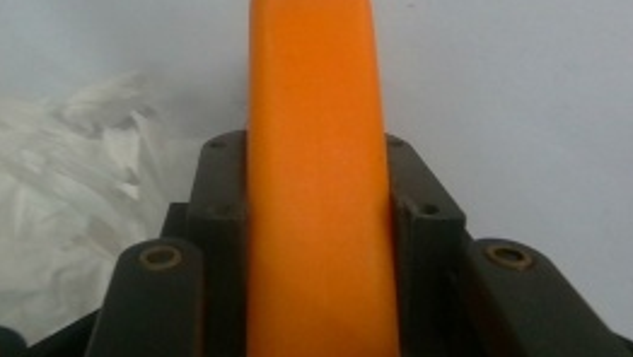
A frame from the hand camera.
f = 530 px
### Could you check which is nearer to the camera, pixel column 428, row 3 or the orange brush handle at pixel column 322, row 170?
the orange brush handle at pixel column 322, row 170

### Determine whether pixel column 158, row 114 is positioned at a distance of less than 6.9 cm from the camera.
no

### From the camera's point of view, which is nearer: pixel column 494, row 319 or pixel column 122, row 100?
pixel column 494, row 319

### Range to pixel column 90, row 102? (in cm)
13.0 cm

